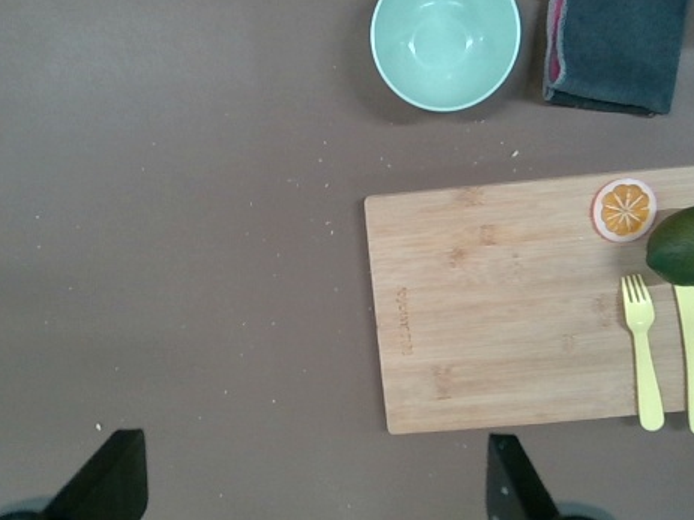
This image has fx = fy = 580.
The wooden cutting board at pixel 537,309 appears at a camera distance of 543 millimeters.
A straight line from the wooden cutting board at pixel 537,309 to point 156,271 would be 369 millimeters long.
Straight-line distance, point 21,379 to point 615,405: 599 millimeters.
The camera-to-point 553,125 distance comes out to 517 millimeters.
